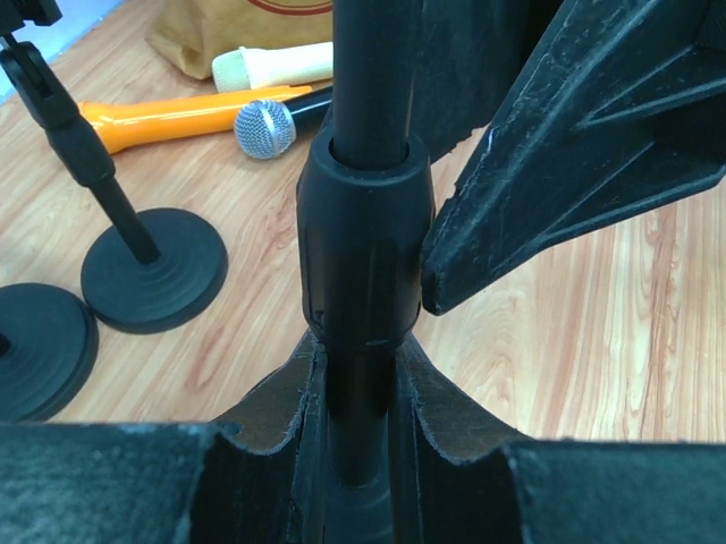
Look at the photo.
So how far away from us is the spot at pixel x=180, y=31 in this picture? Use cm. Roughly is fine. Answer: Roughly 51 centimeters.
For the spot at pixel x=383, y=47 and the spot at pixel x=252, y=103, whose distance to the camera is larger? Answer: The spot at pixel x=252, y=103.
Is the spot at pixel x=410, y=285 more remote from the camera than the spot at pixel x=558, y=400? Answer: No.
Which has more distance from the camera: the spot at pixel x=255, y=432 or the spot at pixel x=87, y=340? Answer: The spot at pixel x=87, y=340.
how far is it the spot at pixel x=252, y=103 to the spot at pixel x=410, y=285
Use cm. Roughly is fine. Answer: Roughly 38 centimeters.
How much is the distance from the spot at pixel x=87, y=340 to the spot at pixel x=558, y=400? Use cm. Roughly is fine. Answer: Roughly 33 centimeters.
